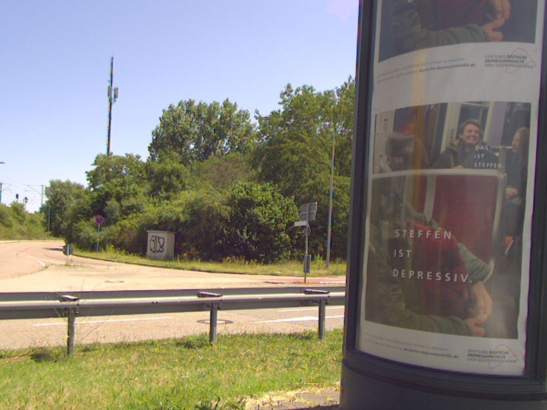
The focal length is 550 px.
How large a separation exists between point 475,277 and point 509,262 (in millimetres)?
216

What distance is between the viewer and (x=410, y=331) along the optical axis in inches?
143

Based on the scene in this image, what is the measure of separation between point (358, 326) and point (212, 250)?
112ft

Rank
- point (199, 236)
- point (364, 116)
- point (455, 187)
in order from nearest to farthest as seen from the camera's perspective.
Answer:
point (455, 187)
point (364, 116)
point (199, 236)

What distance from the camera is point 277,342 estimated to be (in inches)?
303

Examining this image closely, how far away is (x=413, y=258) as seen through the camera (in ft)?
12.0

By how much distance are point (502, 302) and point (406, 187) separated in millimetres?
894

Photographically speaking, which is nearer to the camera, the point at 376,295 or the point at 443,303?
the point at 443,303

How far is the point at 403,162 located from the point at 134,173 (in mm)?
55588

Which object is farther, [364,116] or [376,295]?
[364,116]

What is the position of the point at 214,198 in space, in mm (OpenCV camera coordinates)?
(-4208, -458, 38467)

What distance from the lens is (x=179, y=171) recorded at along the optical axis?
4926 cm

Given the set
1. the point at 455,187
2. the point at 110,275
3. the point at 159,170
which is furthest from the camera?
the point at 159,170

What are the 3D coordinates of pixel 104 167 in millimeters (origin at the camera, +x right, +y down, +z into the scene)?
(-16763, -3573, 53309)

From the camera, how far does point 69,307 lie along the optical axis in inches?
243

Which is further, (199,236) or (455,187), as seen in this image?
(199,236)

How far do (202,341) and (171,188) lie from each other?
1652 inches

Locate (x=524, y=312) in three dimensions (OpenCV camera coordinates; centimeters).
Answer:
(151, 64, 354)

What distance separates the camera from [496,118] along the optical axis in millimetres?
3614

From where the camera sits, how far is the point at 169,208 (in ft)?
128

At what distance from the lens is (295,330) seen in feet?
29.6

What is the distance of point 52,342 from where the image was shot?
7935 millimetres

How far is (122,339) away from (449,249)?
5.47 meters
